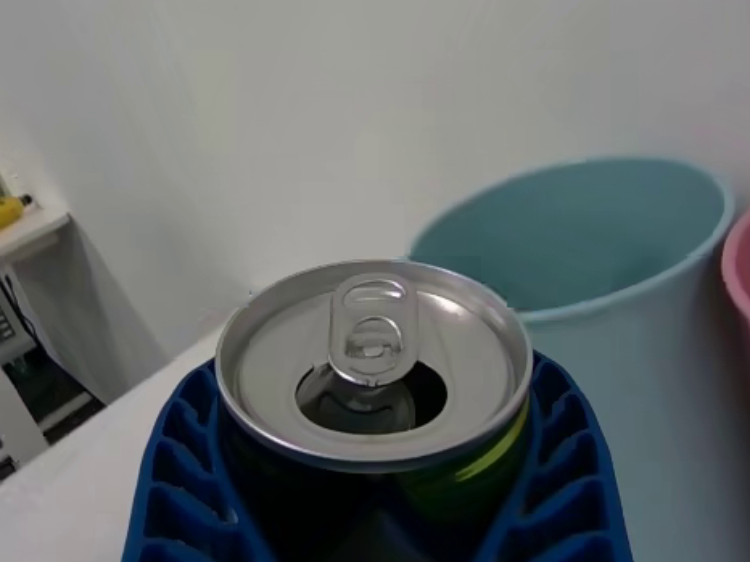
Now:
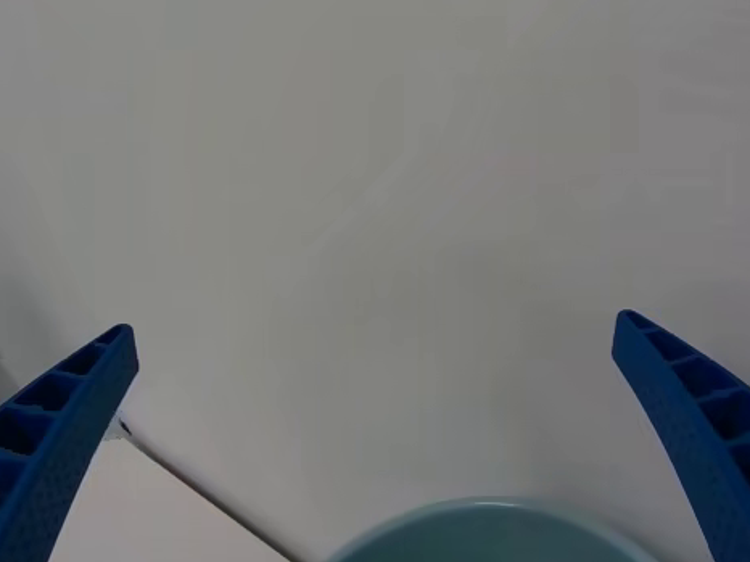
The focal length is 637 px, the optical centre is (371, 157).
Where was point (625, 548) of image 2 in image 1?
[652, 159]
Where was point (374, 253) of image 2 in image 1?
[480, 24]
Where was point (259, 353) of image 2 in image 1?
[391, 153]
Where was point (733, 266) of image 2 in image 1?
out of view
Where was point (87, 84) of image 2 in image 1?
out of view
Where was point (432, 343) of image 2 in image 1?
[521, 81]
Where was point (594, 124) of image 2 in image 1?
out of view
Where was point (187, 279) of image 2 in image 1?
[334, 111]
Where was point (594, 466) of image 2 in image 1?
[633, 130]
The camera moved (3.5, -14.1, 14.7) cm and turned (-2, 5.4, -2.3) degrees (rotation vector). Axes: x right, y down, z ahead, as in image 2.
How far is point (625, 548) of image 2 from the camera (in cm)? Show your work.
In image 1: (652, 159)
Lens distortion: small
Corrected for the turn = (652, 159) rotated by (2, -5.4, 2.3) degrees = (583, 147)
Shift in y = 147 − 548 = -401 px
Pixels from centre = 147 − 157 = -10 px
Depth = (focal length × move down − pixels from centre × move ahead) ÷ shift = (637 × (-14.1) − (-10) × 14.7) ÷ (-401) = (-8981.7 − (-147)) ÷ (-401) = -8834.7 ÷ (-401) = 22.0 cm
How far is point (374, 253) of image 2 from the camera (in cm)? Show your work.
In image 1: (480, 24)
Lens distortion: small
Corrected for the turn = (480, 24) rotated by (2, -5.4, 2.3) degrees = (425, 6)
Shift in y = 6 − 253 = -247 px
Pixels from centre = 6 − 157 = -151 px
Depth = (focal length × move down − pixels from centre × move ahead) ÷ shift = (637 × (-14.1) − (-151) × 14.7) ÷ (-247) = (-8981.7 − (-2219.7)) ÷ (-247) = -6762 ÷ (-247) = 27.4 cm
